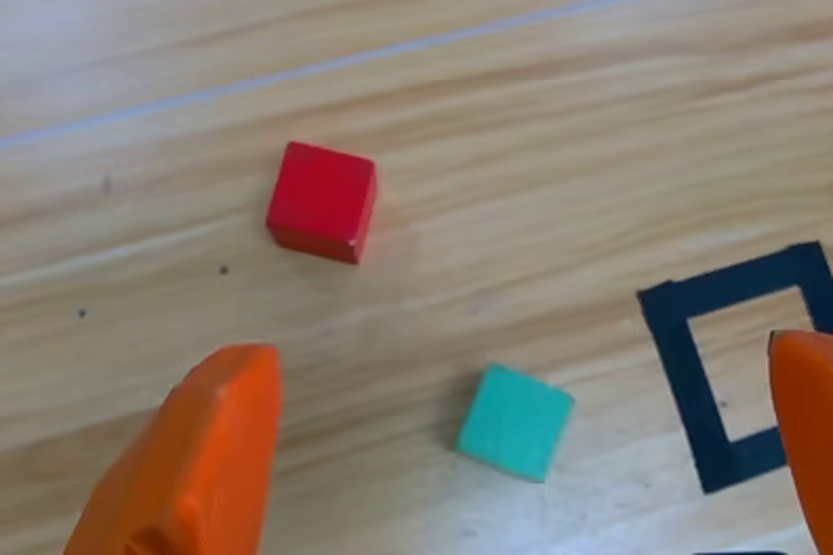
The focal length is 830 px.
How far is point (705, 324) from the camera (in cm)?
41.1
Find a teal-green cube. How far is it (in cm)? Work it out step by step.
Location: (516, 419)
Edges: (498, 466), (533, 378)
Apparent size = sqrt((533 - 498)^2 + (466 - 378)^2) = 95 px
True size: about 4.0 cm
Distance from the camera = focal length * true size / apparent size = 830 * 4.0 / 95 = 34.9 cm
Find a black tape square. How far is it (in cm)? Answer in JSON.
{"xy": [726, 463], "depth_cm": 39.9}
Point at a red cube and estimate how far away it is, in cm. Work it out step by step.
Location: (320, 209)
Edges: (310, 253), (335, 151)
Apparent size = sqrt((335 - 310)^2 + (253 - 151)^2) = 105 px
True size: about 4.8 cm
Distance from the camera = focal length * true size / apparent size = 830 * 4.8 / 105 = 37.9 cm
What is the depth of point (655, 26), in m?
0.438
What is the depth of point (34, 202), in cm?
39.0
